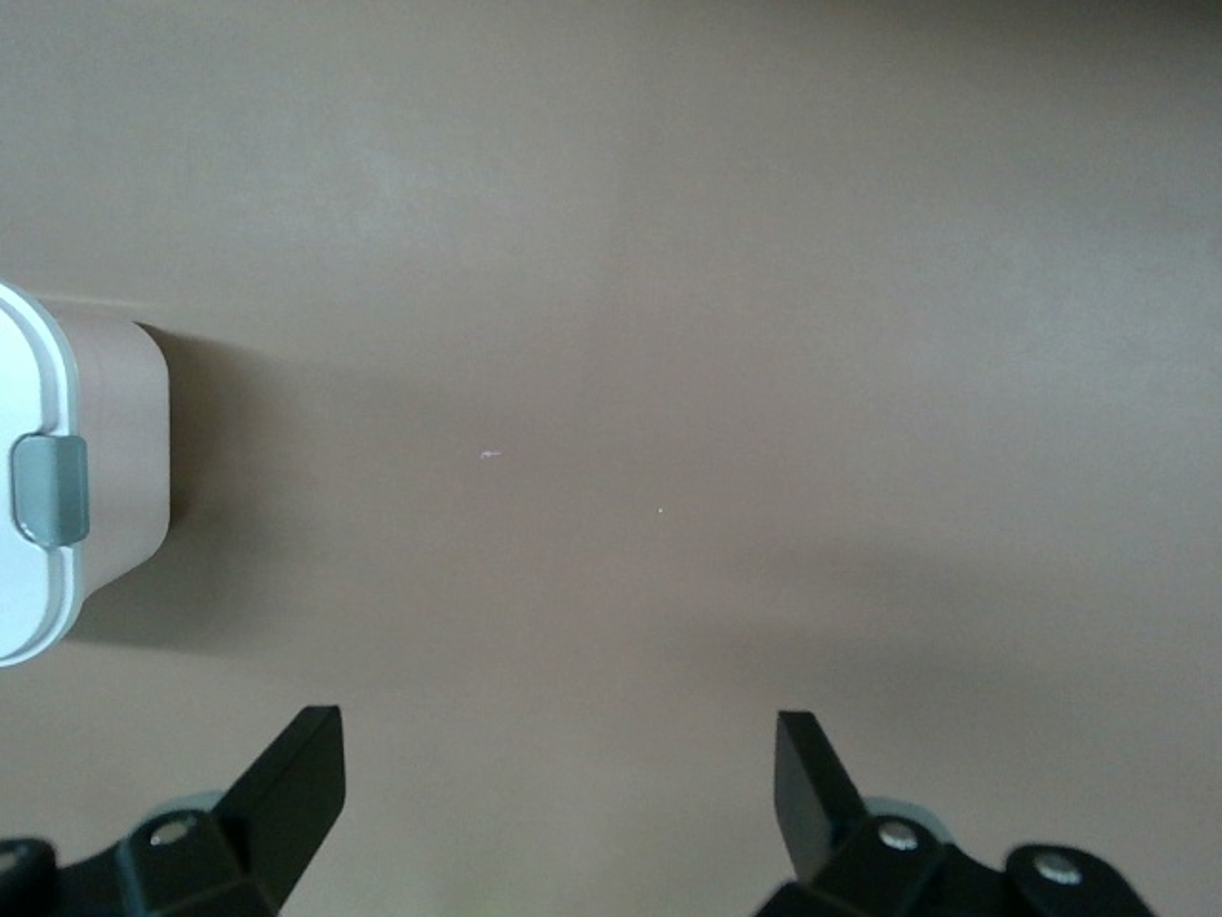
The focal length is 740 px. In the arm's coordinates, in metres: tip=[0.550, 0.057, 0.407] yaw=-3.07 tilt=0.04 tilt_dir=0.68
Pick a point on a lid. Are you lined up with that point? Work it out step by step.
Lid: pixel (44, 469)
Going straight down, the gripper lands at: (616, 463)
Error right in the image ≈ -0.322 m
Error up in the image ≈ 0.023 m
Image right, in the arm's axes = (cos(yaw), sin(yaw)) = (cos(-3.07), sin(-3.07)) = (-0.997, -0.072)
Image up, in the arm's axes = (-sin(yaw), cos(yaw)) = (0.072, -0.997)
Move = error right * image right + error up * image up = -0.322 * (-0.997, -0.072) + 0.023 * (0.072, -0.997) = (0.323, 0.000) m
Goal = tip + move = (0.550, 0.057) + (0.323, 0.000) = (0.873, 0.057) m
Length of the move = sqrt(0.323^2 + 0.000^2) = 0.323 m
Lined up (within 0.02 m)? 0.323 >= 0.02, so no
